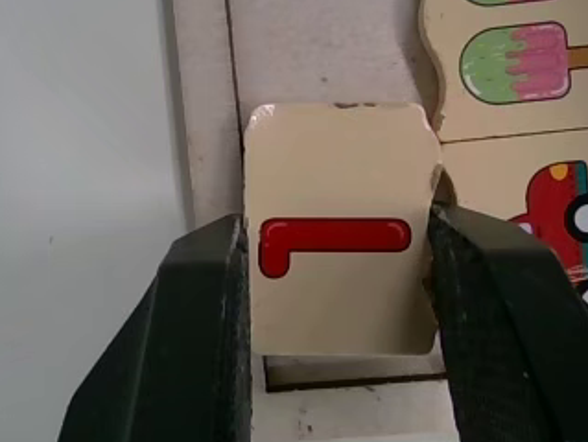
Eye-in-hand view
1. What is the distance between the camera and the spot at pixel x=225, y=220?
9.8 centimeters
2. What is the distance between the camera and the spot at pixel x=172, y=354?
7.0 centimeters
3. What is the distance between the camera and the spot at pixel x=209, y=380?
6.8 centimeters
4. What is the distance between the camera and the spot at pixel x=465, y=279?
8.6 centimeters
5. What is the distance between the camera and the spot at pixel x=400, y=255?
9.8 centimeters
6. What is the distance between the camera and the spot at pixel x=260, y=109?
10.0 centimeters
